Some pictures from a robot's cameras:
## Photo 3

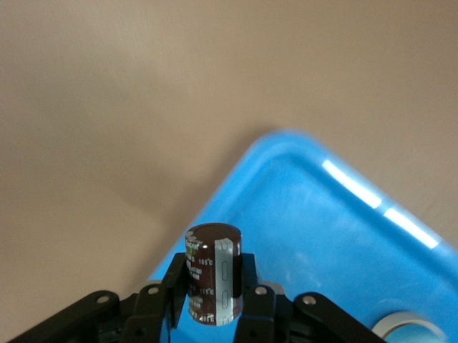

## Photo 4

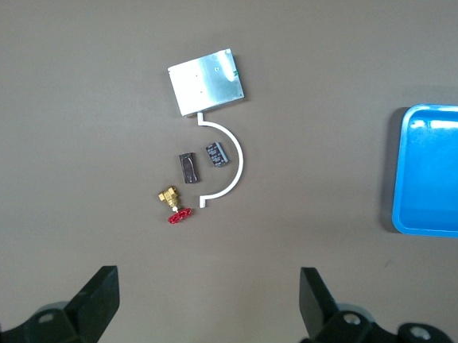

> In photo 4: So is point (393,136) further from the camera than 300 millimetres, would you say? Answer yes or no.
Yes.
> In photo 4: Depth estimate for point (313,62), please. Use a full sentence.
The camera sees point (313,62) at a depth of 629 millimetres.
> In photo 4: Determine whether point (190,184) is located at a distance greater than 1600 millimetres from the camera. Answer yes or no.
No.
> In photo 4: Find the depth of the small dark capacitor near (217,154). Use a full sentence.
The estimated depth of the small dark capacitor near (217,154) from the camera is 631 millimetres.
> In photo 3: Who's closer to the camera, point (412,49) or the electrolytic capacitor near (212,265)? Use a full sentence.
From the camera's viewpoint, the closer of point (412,49) and the electrolytic capacitor near (212,265) is the electrolytic capacitor near (212,265).
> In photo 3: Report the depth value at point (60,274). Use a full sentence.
The distance from the camera to point (60,274) comes out to 266 millimetres.
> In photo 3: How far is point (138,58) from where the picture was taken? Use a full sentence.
From where the picture was taken, point (138,58) is about 239 millimetres away.
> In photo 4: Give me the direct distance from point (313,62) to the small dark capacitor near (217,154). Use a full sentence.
Taking depth into account, point (313,62) and the small dark capacitor near (217,154) are 274 millimetres apart.
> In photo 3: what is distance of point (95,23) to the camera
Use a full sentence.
Relative to the camera, point (95,23) sits at a depth of 237 millimetres.
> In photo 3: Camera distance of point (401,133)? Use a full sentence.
The camera is separated from point (401,133) by 238 millimetres.
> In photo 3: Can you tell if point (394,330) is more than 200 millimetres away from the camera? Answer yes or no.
Yes.
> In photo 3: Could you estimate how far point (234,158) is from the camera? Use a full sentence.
The depth at point (234,158) is 246 millimetres.
